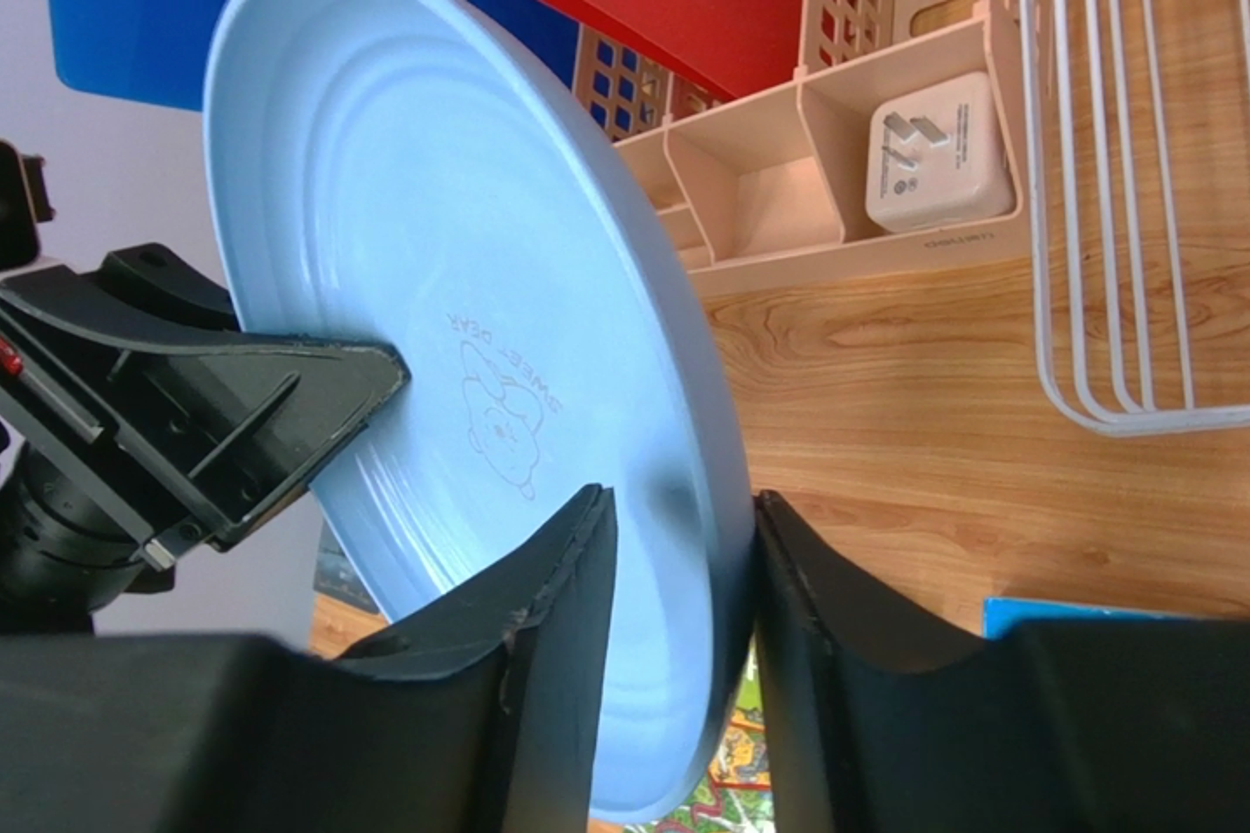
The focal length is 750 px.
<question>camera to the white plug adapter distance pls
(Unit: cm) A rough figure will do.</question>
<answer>31</answer>
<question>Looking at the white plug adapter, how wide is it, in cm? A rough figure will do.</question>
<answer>6</answer>
